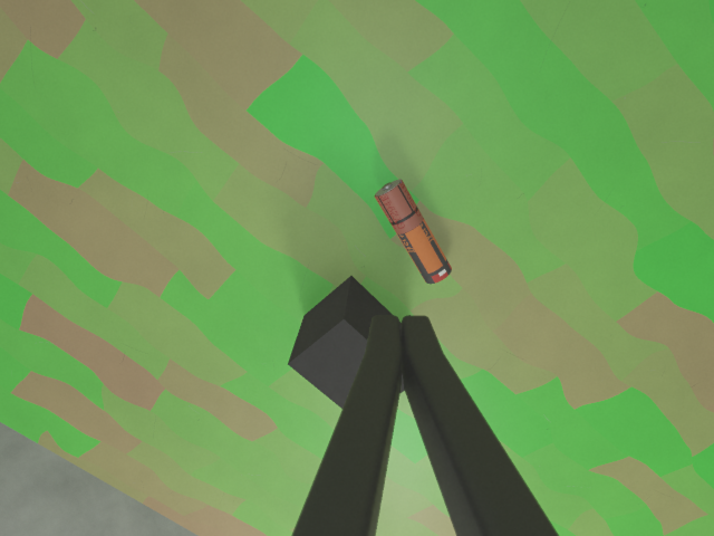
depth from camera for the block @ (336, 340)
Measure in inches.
about 7.0 inches
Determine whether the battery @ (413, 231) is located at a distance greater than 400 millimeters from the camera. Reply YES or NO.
NO
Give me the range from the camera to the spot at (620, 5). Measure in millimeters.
about 155 millimeters
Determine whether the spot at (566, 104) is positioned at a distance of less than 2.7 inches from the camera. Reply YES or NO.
NO
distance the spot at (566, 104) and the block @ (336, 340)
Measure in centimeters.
about 13.8 centimeters
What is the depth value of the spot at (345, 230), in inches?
about 7.9 inches
